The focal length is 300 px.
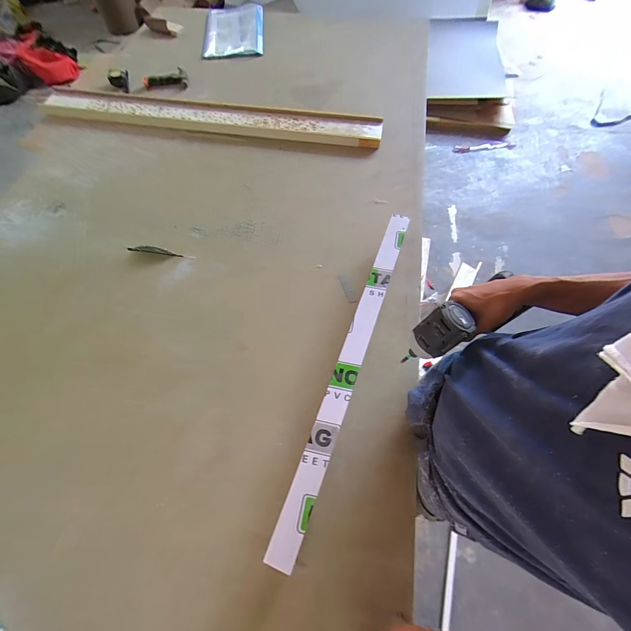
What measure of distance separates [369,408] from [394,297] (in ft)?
0.881

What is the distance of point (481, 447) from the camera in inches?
13.35

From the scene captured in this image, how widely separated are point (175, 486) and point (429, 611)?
1.109 m

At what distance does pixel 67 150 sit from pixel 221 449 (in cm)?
106.0

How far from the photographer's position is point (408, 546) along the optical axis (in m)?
0.521

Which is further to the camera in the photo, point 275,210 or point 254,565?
point 275,210

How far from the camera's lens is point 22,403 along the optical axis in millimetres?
573

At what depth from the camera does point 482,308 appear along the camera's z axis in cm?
45.7

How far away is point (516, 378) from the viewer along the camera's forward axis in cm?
32.4

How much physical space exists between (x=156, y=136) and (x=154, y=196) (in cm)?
25.2

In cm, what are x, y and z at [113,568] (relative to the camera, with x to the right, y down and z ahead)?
(-33.6, 42.1, 49.8)

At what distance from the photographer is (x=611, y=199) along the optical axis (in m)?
1.671

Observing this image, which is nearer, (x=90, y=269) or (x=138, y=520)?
(x=138, y=520)

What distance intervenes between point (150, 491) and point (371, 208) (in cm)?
82.7

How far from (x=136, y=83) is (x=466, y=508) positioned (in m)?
1.599

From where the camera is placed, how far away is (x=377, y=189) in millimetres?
861

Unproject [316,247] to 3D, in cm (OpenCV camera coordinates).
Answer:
(0.2, -18.0, 79.2)

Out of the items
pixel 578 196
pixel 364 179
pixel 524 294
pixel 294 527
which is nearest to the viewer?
pixel 524 294

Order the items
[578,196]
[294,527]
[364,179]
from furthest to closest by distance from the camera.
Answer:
[578,196]
[364,179]
[294,527]

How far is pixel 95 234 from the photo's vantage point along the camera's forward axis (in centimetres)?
80.3

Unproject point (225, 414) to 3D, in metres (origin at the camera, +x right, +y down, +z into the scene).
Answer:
(-0.180, 0.199, 0.600)

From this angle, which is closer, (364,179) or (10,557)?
(10,557)

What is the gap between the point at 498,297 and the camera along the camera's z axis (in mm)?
445
